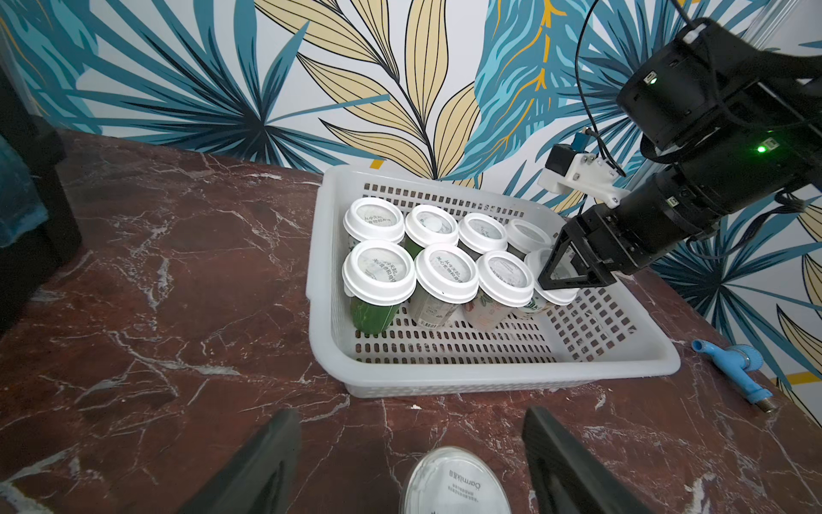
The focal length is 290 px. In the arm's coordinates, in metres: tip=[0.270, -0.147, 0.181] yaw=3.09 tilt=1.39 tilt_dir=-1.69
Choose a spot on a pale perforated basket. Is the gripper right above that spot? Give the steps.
Pale perforated basket: at (489, 379)
Spot straight below the gripper: below the picture
Error right in the picture ≈ 0.081 m
Error up in the picture ≈ 0.064 m
Picture right, in the arm's axes = (cos(yaw), sin(yaw)) = (cos(3.09), sin(3.09)) = (-0.999, 0.052)
Picture up, in the arm's axes = (-sin(yaw), cos(yaw)) = (-0.052, -0.999)
Move = error right × picture right + error up × picture up = 0.081 × (-0.999, 0.052) + 0.064 × (-0.052, -0.999) = (-0.084, -0.060) m
New position = tip + move = (0.270, -0.147) + (-0.084, -0.060) = (0.186, -0.207) m
Length of the move = √((-0.084)² + (-0.060)²) = 0.103 m
Lined up (within 0.02 m)? 0.103 ≥ 0.02, so no
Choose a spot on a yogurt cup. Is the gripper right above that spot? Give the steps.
Yogurt cup: at (536, 263)
Spot straight below the gripper: below the picture
Error right in the picture ≈ 0.190 m
Error up in the picture ≈ 0.232 m
Picture right, in the arm's axes = (cos(yaw), sin(yaw)) = (cos(3.09), sin(3.09)) = (-0.999, 0.052)
Picture up, in the arm's axes = (-sin(yaw), cos(yaw)) = (-0.052, -0.999)
Move = error right × picture right + error up × picture up = 0.190 × (-0.999, 0.052) + 0.232 × (-0.052, -0.999) = (-0.202, -0.222) m
New position = tip + move = (0.270, -0.147) + (-0.202, -0.222) = (0.068, -0.369) m
Length of the move = √((-0.202)² + (-0.222)²) = 0.300 m
Lined up (within 0.02 m)? 0.300 ≥ 0.02, so no
